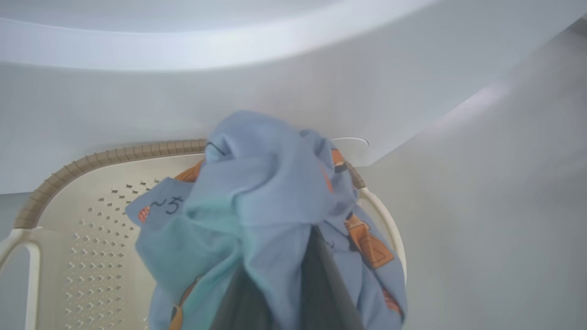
distance camera to the surface at (x=474, y=288) ... 397 mm.
which farther the surface at (x=232, y=77) vs the surface at (x=543, y=188) ... The surface at (x=543, y=188).
which nearer the surface at (x=103, y=70) vs the surface at (x=85, y=173) ... The surface at (x=103, y=70).
larger camera distance the surface at (x=110, y=65) or the surface at (x=109, y=206) ... The surface at (x=109, y=206).
